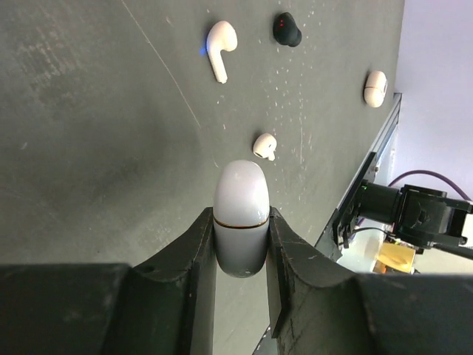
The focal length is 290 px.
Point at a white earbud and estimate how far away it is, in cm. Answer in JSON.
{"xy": [222, 35], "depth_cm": 15.0}
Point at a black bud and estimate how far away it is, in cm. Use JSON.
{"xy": [286, 32], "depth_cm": 19.6}
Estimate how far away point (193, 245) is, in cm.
9.6
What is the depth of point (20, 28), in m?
0.090
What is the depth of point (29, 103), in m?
0.097
